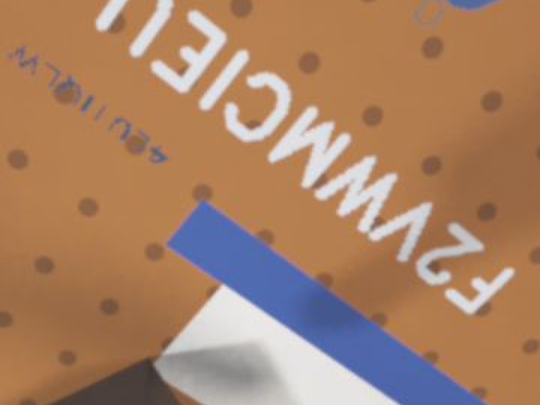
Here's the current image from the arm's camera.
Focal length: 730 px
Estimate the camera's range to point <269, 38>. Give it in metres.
Somewhere near 0.154 m.
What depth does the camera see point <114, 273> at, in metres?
Approximately 0.170 m.
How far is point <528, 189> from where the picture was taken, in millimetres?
172 mm or so.
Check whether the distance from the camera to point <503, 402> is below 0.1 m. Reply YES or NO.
NO.
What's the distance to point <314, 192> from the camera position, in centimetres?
Approximately 16.7 cm.
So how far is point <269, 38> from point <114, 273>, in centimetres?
About 6.4 cm apart.
